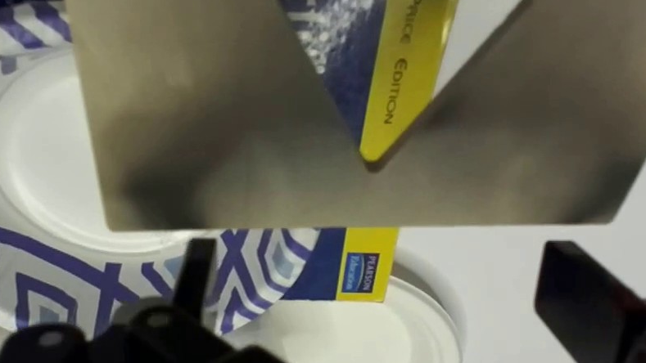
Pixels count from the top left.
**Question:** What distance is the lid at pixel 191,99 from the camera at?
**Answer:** 12.3 cm

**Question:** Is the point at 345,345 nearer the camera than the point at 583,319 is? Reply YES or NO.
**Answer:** NO

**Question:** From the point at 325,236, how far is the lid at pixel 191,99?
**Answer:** 15.7 cm

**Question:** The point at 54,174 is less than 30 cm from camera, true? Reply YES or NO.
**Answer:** YES

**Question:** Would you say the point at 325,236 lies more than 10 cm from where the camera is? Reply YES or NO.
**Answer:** YES

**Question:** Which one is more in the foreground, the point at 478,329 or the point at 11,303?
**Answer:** the point at 11,303

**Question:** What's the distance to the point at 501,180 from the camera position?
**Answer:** 14.8 cm

